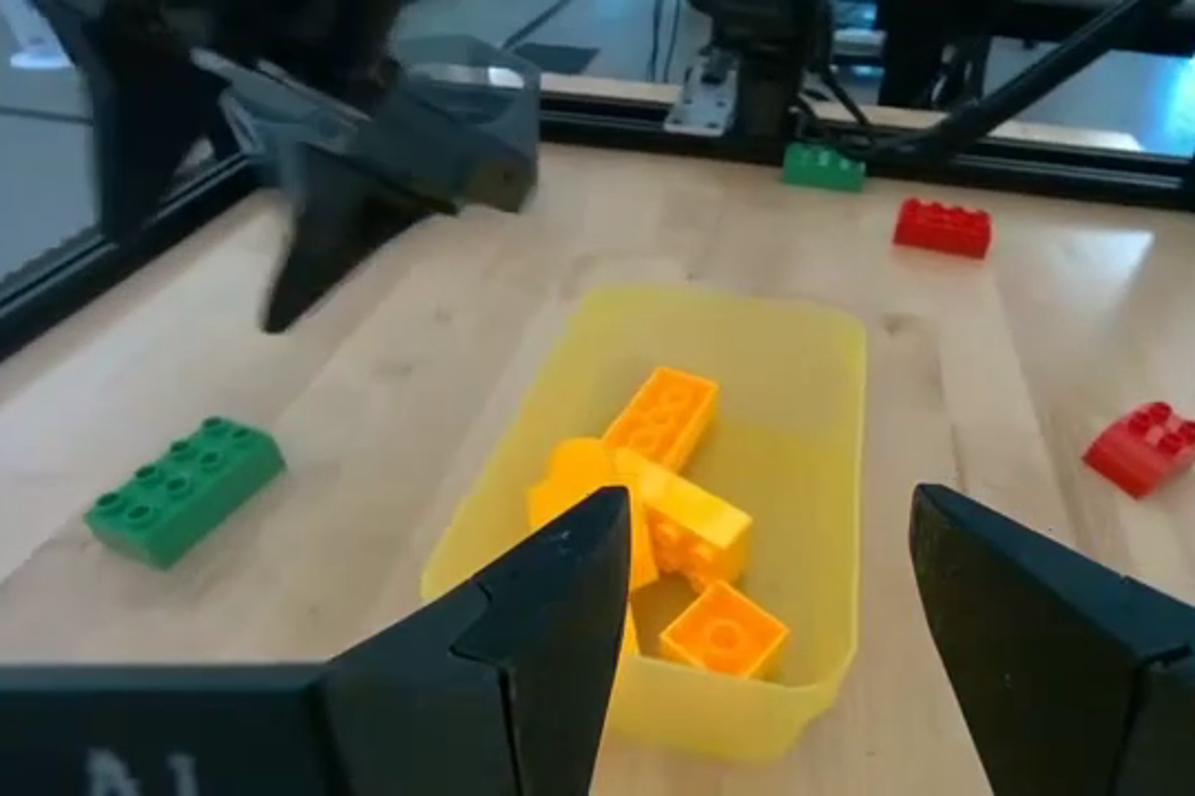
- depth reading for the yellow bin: 33 cm.
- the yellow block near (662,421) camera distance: 32 cm.
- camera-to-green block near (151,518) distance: 27 cm.
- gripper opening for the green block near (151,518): 4 cm.
